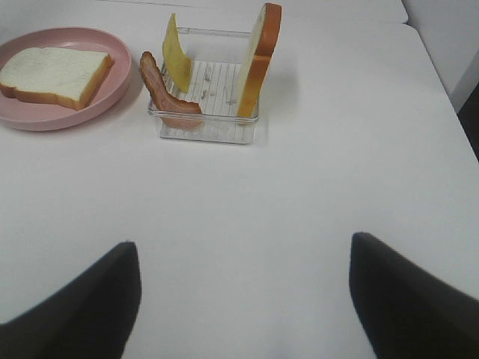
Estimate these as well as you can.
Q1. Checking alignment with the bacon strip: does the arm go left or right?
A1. Left, judging by the image.

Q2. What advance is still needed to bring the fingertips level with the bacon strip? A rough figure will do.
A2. Something like 0.36 m.

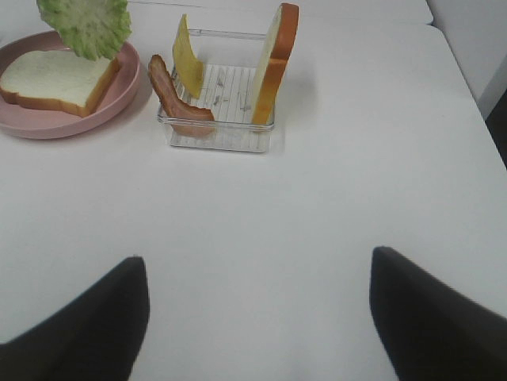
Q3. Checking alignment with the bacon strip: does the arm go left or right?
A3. Left, judging by the image.

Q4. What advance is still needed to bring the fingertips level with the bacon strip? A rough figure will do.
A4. Something like 0.36 m.

